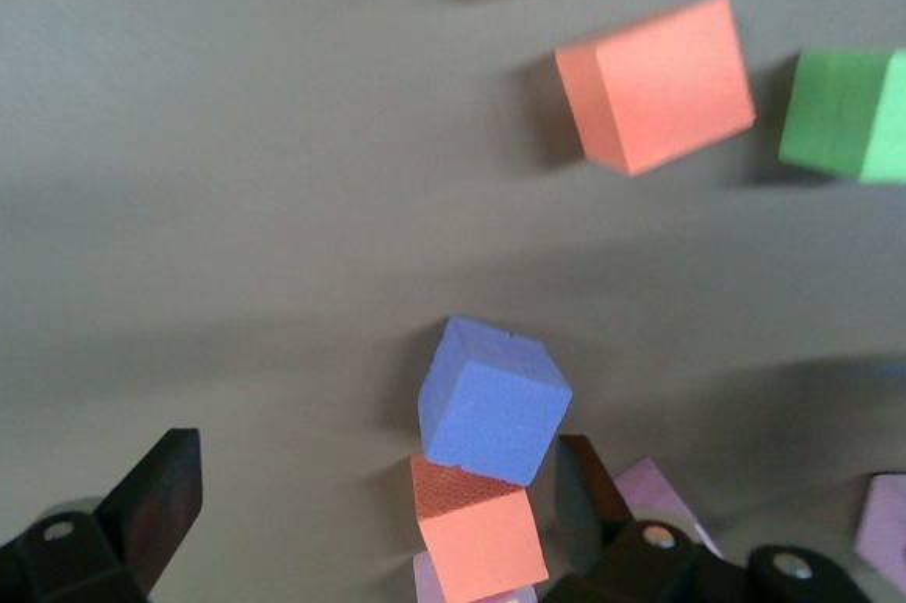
Prompt: Need depth of the green block at <850, 105> from the camera. Measure in centimeters. Tell me briefly.
Response: Estimated at 29.2 cm.

Prompt: how far to strafe and how far to raise or lower to aim at the orange block at <655, 89>
Measure in centimeters. Answer in a sentence.
Response: The move is 11.5 cm right and 11.7 cm up.

Prompt: How much does the wrist need to advance for the fingertips to be even with the orange block at <655, 89>, in centimeters? Tell me briefly.
Response: 11.1 cm in the pointing direction.

Prompt: How far is the purple block at <884, 532> beyond where the jaws currently end, along the gripper axis, in centimeters? Tell me briefly.
Response: 22.1 cm forward.

Prompt: Relative to the gripper's current aim, how far over and up or down is the green block at <850, 105>, in centimeters? Answer in a sentence.
Response: You'd go 22.2 cm right and 11.4 cm up.

Prompt: how far ahead of the gripper tips is the blue block at <496, 393> along its axis
Measure in centimeters. Tell me briefly.
Response: About 13.0 cm along the axis.

Prompt: Vertical offset of the purple block at <884, 532> w.r.t. gripper axis, end-effector frame. Measure in centimeters. Tell me briefly.
Response: 15.4 cm down in the wrist view.

